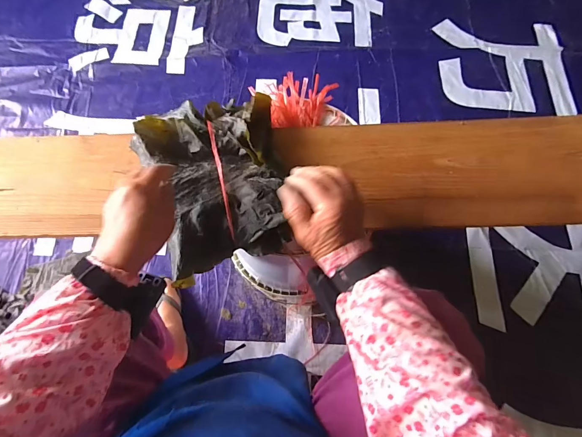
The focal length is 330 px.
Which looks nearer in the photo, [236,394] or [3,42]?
[236,394]

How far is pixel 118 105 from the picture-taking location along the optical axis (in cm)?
103.2

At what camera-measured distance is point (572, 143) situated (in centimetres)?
47.9

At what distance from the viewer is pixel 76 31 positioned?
1120 mm

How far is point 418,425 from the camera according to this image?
0.291m

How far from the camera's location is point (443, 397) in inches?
11.08

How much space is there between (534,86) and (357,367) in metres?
1.179

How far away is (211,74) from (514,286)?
108.1 cm

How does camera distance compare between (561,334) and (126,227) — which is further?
(561,334)

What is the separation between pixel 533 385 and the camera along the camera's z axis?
868 mm

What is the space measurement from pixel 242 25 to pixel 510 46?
2.998 ft

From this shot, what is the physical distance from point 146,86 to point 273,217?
2.915ft

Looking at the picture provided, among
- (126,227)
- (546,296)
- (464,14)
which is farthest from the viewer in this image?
(464,14)

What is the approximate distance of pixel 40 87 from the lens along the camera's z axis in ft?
3.427

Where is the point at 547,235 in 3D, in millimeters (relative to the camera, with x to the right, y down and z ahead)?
(717, 48, 919)

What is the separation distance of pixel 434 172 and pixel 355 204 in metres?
0.161

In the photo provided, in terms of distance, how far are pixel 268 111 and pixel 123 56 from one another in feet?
2.873

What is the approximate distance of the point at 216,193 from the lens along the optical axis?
436mm

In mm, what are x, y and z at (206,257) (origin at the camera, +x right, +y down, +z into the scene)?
(-110, 50, 422)

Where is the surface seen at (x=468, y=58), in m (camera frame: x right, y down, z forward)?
(0.586, -0.529, 1.085)

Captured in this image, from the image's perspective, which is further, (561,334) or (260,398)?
(561,334)

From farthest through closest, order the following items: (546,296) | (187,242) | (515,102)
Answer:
1. (515,102)
2. (546,296)
3. (187,242)

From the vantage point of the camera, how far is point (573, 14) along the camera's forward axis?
1.142 metres
